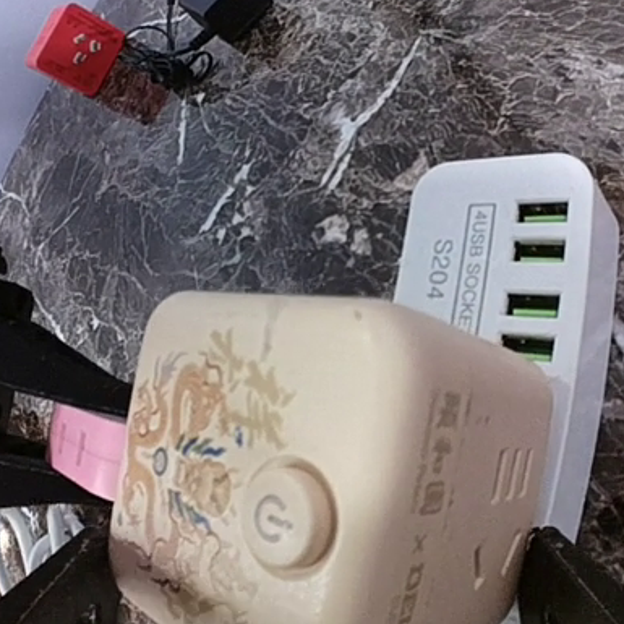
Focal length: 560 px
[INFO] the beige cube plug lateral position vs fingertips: right: 0.1cm
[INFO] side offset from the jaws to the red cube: left: 19.3cm
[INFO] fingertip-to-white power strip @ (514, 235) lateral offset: right: 4.4cm
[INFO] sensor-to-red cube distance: 38.6cm
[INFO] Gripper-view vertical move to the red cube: up
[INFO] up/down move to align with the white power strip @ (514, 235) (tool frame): up: 4.4cm
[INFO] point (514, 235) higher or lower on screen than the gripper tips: higher
